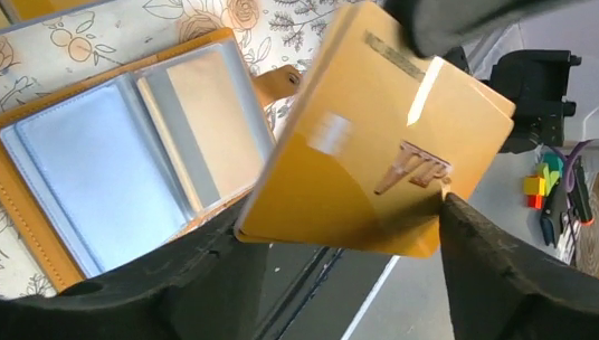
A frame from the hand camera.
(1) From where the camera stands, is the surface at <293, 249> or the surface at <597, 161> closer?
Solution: the surface at <293, 249>
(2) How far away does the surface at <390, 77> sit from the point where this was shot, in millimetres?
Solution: around 109 millimeters
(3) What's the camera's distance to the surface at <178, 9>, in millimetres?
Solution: around 300 millimeters
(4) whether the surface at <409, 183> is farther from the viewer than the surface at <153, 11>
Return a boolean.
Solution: false
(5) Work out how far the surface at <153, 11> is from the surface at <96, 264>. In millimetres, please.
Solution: around 145 millimeters
